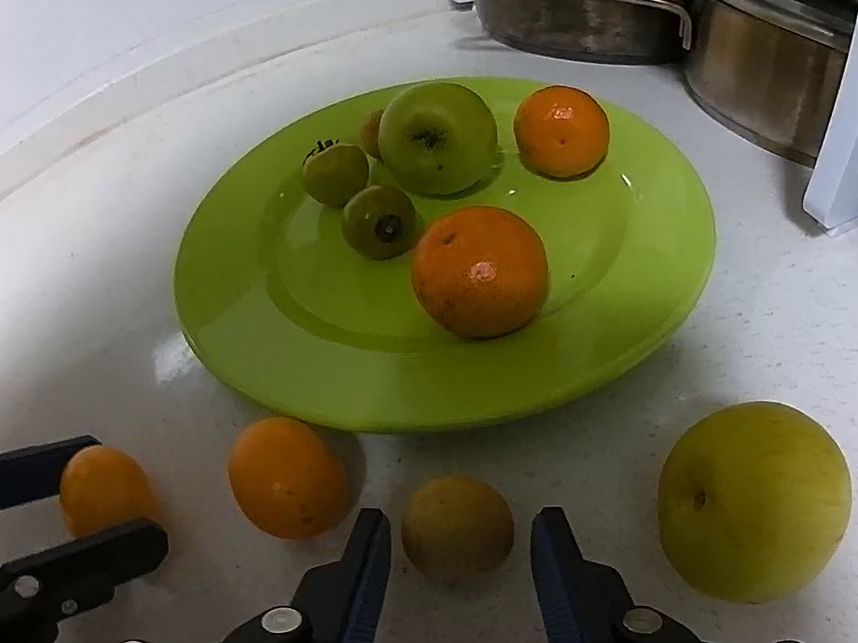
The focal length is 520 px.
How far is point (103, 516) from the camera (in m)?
0.125
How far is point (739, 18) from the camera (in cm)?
19.5
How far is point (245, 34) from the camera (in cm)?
35.7
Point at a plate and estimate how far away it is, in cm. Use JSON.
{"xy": [318, 332], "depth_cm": 17.5}
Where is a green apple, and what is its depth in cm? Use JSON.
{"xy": [755, 485], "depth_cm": 9.7}
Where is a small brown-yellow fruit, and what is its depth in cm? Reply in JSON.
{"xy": [459, 523], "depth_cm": 11.4}
